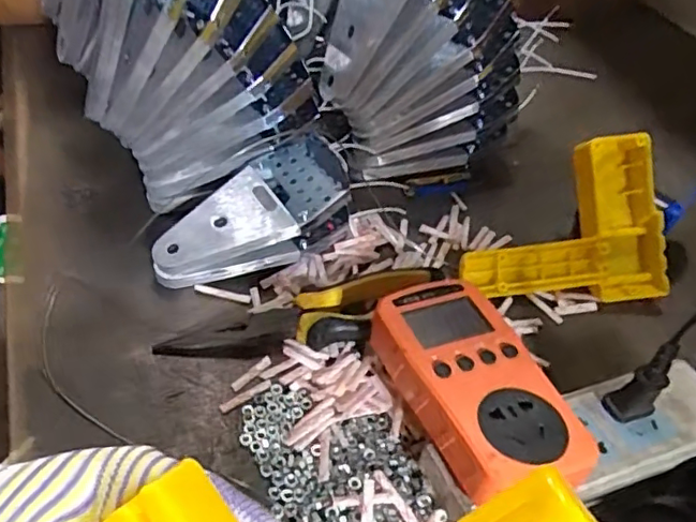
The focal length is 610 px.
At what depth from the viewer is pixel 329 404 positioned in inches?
14.00

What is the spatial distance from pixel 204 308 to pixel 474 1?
0.278 m

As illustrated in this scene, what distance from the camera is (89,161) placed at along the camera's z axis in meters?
0.485

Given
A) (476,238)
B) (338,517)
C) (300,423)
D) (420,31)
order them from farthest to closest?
(476,238), (420,31), (300,423), (338,517)

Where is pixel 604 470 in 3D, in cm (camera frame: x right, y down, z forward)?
(13.2, 10.9, 32.9)

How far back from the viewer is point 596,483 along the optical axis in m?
0.325

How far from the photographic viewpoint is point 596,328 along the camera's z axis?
0.441 metres

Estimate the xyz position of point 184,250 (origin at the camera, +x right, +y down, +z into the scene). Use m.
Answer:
(-0.109, -0.007, 0.397)

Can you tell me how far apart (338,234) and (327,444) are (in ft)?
0.512

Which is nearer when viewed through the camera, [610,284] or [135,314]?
[135,314]

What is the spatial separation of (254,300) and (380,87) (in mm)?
181

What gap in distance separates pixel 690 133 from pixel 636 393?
13.49 inches

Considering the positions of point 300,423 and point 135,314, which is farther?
point 135,314

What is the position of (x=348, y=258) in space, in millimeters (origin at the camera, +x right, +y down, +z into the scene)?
(-1, -1, 440)

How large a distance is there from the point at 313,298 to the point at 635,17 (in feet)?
1.549

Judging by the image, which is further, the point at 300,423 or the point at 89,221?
the point at 89,221

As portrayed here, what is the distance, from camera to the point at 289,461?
0.331m

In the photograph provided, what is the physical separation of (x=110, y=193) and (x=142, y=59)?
123 millimetres

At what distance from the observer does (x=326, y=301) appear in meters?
0.400

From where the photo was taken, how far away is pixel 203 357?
373 mm

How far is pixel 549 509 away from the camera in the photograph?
170 millimetres

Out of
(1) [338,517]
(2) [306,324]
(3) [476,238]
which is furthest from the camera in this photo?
(3) [476,238]

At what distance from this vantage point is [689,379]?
37.5cm
